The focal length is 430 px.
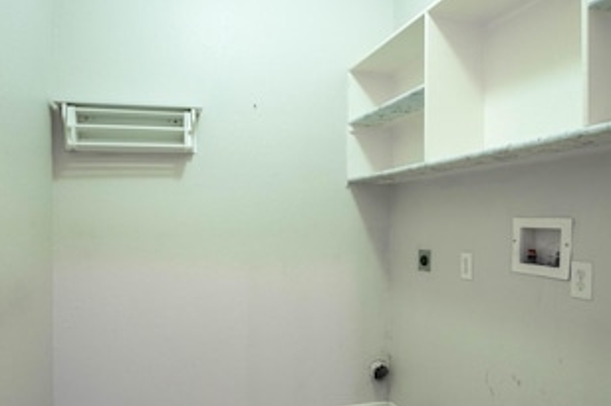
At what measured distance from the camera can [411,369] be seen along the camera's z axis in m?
2.27

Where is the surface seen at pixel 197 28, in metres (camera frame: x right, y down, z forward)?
(-0.55, -0.89, 2.31)

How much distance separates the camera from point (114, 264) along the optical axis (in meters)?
2.16

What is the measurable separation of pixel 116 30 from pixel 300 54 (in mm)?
936

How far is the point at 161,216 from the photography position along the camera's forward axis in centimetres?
222

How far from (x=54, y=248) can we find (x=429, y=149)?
1.79 meters

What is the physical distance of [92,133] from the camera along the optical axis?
214 centimetres

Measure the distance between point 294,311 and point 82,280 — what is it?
1083 millimetres

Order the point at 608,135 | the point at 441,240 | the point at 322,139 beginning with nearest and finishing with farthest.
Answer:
the point at 608,135 < the point at 441,240 < the point at 322,139

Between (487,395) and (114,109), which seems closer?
(487,395)

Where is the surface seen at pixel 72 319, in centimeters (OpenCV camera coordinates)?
(-113, 58, 210)

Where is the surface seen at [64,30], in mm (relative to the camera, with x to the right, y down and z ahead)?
(-1148, -811, 2157)

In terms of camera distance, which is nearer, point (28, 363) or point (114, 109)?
point (28, 363)

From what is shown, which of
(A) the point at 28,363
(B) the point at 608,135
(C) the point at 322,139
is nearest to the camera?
(B) the point at 608,135

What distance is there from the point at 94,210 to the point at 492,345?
6.31 ft

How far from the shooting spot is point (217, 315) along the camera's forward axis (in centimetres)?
227

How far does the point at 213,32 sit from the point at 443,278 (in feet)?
5.63

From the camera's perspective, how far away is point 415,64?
234 cm

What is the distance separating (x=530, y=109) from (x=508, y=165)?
216 millimetres

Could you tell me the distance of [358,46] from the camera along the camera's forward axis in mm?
2571

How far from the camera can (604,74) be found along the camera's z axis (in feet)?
3.70

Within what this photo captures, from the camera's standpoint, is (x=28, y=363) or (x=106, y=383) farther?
(x=106, y=383)

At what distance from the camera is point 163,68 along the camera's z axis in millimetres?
2262
